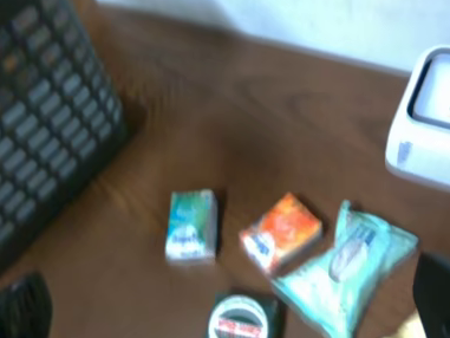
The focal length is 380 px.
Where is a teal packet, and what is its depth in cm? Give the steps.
Location: (327, 287)
Endpoints: (307, 321), (374, 217)
Size in the image = √((374 - 307)² + (321 - 217)²) = 124 px
Real size ≈ 11.7 cm
Distance = focal length × real size / size in the image = 380 × 11.7 / 124 = 35.9 cm
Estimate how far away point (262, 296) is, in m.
0.386
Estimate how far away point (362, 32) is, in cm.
50.6
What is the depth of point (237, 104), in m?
0.555
